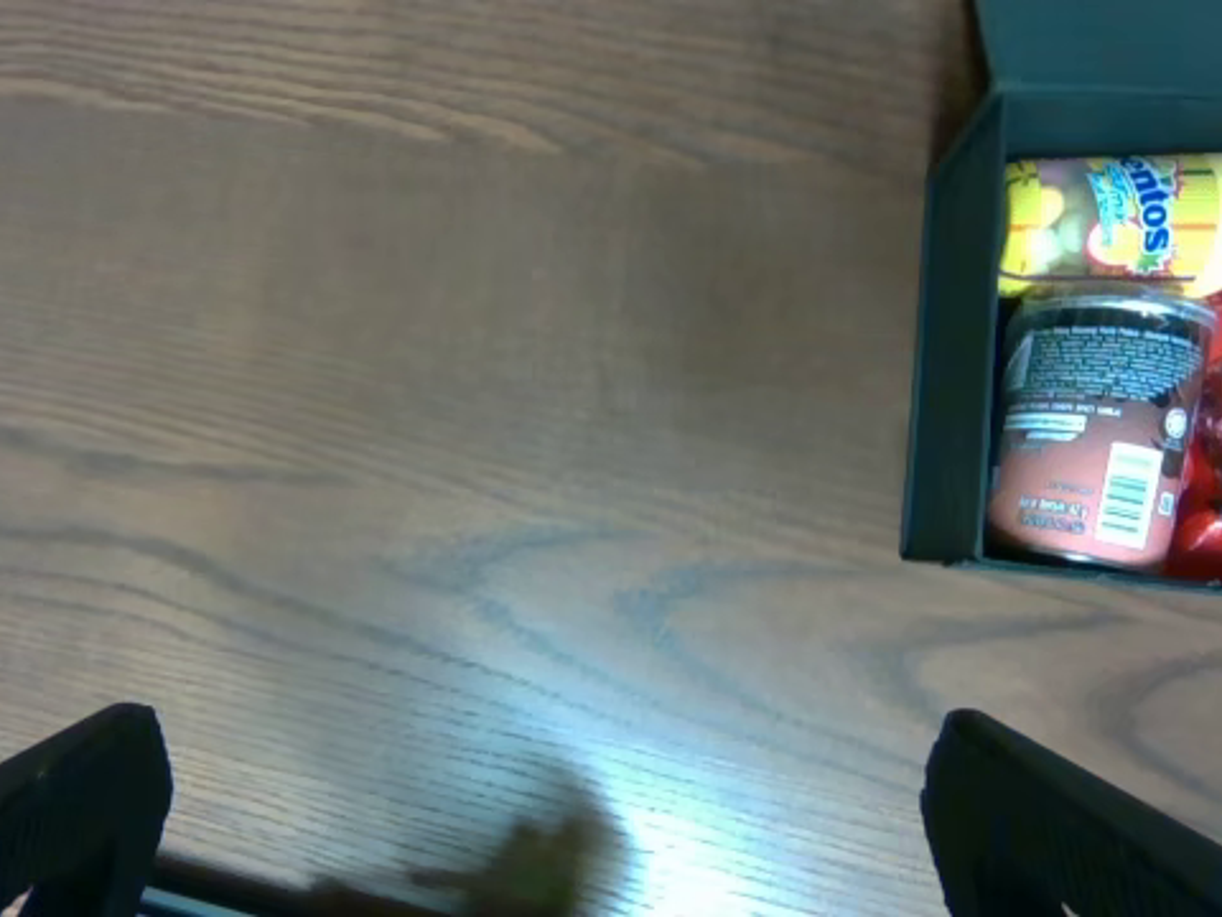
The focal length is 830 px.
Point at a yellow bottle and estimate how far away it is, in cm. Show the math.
Position in the image: (1134, 217)
Edge pixels: (1133, 280), (1135, 155)
Size in the image = √((1135 − 1133)² + (280 − 155)²) = 125 px
Actual size ≈ 5.0 cm
Depth = focal length × actual size ÷ size in the image = 830 × 5.0 ÷ 125 = 33.2 cm
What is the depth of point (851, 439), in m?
0.383
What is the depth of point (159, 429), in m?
0.435
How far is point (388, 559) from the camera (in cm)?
40.9
